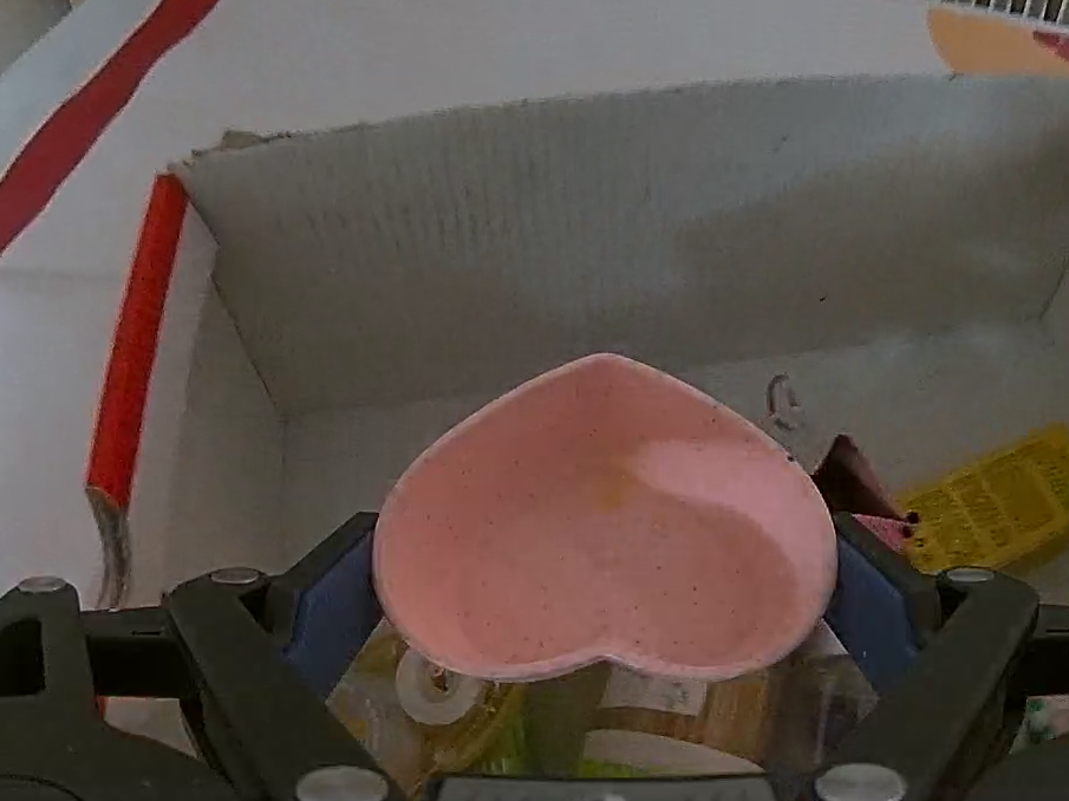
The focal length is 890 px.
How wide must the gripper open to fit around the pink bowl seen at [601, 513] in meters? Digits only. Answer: 0.073
